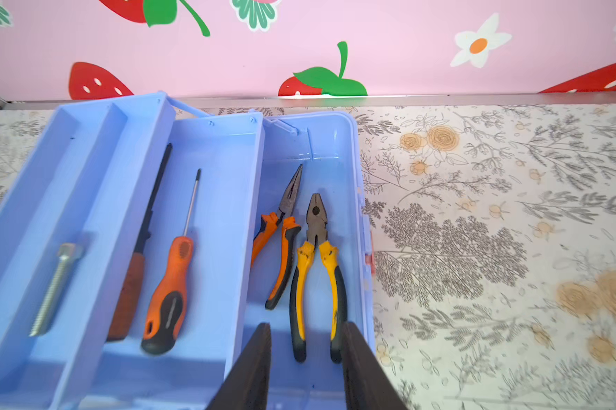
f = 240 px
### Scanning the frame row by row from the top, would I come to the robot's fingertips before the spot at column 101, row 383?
Yes.

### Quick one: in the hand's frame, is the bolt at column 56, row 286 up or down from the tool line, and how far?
You'd move 4.4 centimetres down.

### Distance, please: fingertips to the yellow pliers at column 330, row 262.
Close to 16.0 centimetres.

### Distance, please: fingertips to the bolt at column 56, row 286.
Close to 20.4 centimetres.

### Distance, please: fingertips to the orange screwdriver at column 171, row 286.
Close to 13.9 centimetres.

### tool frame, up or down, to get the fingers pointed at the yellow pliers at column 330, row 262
It's down.

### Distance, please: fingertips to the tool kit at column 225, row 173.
Close to 18.9 centimetres.

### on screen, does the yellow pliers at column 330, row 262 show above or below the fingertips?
The yellow pliers at column 330, row 262 appears above the fingertips in the 2D image.

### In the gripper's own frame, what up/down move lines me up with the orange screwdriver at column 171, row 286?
It's 5.0 centimetres down.

